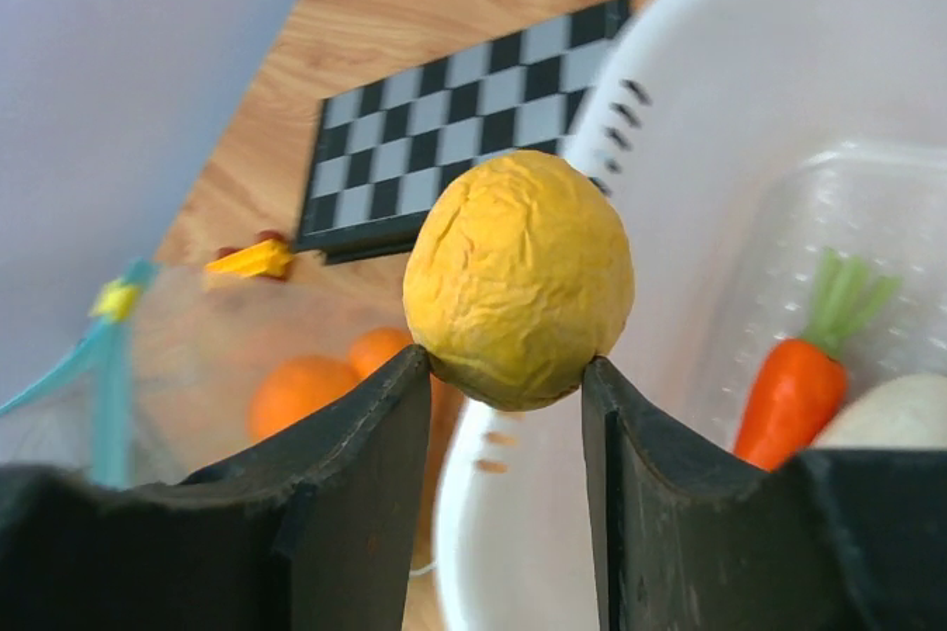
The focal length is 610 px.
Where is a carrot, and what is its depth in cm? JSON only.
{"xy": [798, 388], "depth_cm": 29.0}
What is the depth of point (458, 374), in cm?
13.5
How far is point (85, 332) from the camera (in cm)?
74.9
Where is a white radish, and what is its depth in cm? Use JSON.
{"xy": [911, 413], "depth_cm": 26.2}
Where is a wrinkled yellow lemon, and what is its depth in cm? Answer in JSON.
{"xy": [517, 273], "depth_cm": 12.7}
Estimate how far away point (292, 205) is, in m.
0.614
